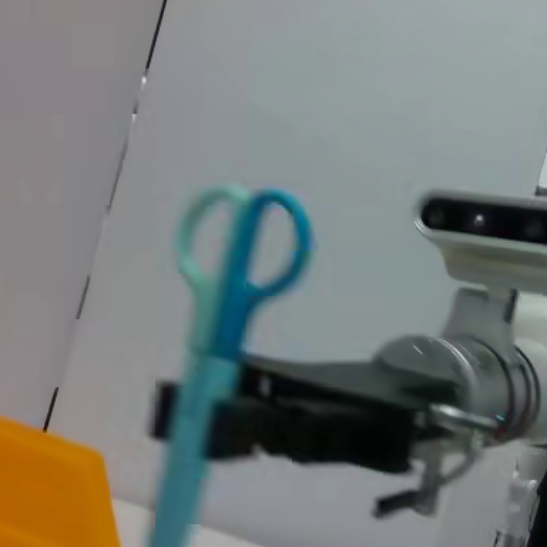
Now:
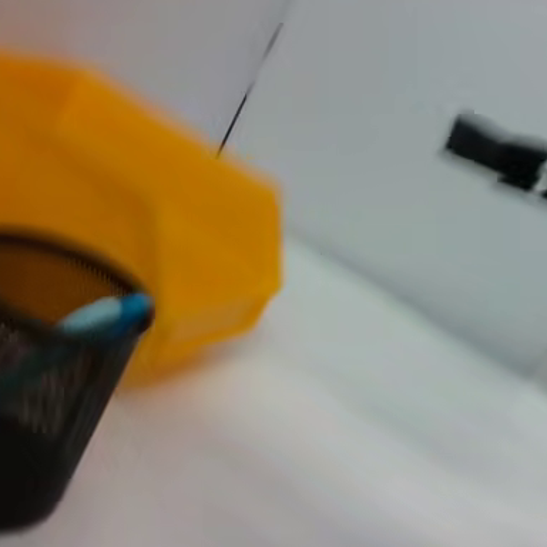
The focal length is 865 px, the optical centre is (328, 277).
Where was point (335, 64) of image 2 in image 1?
[152, 324]
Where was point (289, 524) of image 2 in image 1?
out of view
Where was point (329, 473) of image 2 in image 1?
out of view
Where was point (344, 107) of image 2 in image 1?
[170, 364]
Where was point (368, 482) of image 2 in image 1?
out of view
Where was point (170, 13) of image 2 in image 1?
out of view
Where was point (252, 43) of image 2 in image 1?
[60, 323]
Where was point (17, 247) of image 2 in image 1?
out of view
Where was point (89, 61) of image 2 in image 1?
out of view
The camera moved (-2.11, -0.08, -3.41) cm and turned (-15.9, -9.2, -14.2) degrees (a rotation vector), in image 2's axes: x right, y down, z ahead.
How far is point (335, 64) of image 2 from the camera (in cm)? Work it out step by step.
In image 1: (152, 324)
Lens distortion: small
Without the rotation = (152, 324) rotated by (15.9, 9.2, 14.2) degrees = (314, 56)
Parallax in x = 314 - 335 = -21 px
Pixels from centre = 314 - 328 = -14 px
Depth = (focal length × move right - pixels from centre × move ahead) / parallax = (865 × (-2.11) - (-14) × (-3.41)) / (-21) = (-1825.15 - 47.74) / (-21) = -1872.89 / (-21) = 89.2 cm
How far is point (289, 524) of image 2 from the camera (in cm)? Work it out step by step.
In image 1: out of view, so can't triangulate
Estimated depth ≈ 46.1 cm
